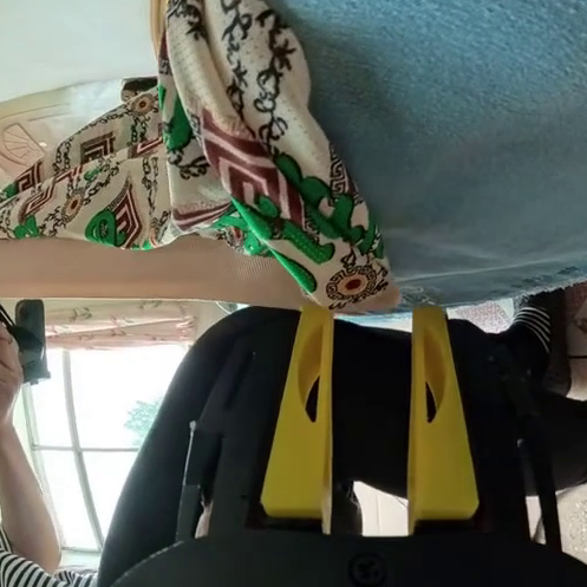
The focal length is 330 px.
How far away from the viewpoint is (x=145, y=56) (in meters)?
1.049

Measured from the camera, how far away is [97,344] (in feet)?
9.696

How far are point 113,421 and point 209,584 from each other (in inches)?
147.51

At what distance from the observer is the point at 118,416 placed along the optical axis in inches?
120.54

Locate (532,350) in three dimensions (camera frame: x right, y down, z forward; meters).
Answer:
(0.344, 0.080, 0.395)

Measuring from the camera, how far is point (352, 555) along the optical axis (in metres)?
0.043

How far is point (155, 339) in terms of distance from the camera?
115.33 inches

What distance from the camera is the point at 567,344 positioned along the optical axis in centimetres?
41.2

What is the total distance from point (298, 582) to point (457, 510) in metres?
0.034

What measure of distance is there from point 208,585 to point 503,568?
0.161 feet

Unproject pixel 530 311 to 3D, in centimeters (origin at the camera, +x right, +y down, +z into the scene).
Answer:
(37.6, 2.4, 44.0)

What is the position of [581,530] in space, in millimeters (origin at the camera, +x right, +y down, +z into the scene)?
(472, 410, 328)

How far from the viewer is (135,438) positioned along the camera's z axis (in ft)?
9.983

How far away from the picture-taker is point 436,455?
0.204 feet

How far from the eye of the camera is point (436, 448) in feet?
0.208

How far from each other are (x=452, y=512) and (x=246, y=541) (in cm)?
4.0

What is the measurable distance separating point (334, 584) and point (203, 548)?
0.023 metres
